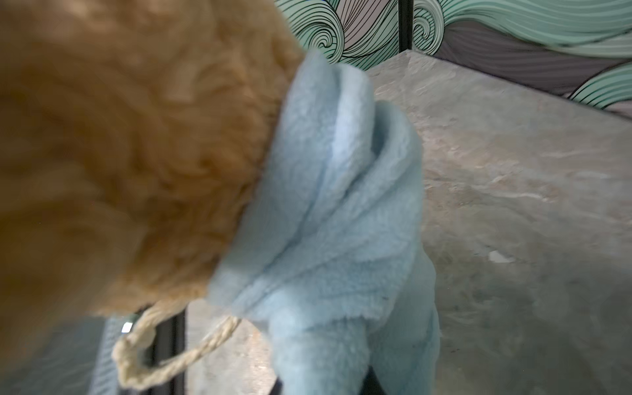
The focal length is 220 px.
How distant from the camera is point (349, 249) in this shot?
6.7cm

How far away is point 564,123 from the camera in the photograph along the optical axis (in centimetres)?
36.2

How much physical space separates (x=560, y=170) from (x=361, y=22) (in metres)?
0.578

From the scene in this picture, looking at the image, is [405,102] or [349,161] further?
[405,102]

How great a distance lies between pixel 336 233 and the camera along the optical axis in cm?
6.5

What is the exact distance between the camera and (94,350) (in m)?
0.322

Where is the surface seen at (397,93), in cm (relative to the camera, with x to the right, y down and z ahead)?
(17.6, -23.0, 54.3)

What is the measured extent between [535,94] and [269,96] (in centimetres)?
56.9

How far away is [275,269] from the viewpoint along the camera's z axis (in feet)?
0.215

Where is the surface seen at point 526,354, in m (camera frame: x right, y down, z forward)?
(0.191, 0.143, 0.210)

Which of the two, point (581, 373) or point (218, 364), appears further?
point (218, 364)

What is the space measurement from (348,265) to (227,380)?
0.293 metres

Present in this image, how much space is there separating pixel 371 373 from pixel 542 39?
24.47 inches

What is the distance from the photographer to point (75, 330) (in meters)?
0.351

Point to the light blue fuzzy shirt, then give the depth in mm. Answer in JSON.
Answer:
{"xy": [325, 222], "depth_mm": 64}

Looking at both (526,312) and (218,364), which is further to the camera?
(218,364)

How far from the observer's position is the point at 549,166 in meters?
0.323

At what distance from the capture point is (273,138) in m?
0.061
